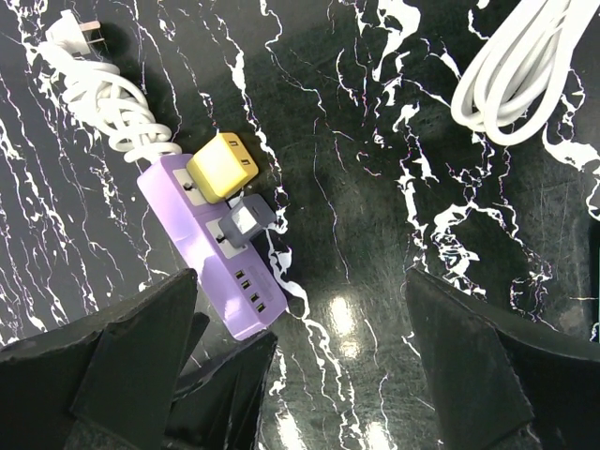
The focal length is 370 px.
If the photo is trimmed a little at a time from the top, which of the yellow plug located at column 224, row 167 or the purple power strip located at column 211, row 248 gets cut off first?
the yellow plug
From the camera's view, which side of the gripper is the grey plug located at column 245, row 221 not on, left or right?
right
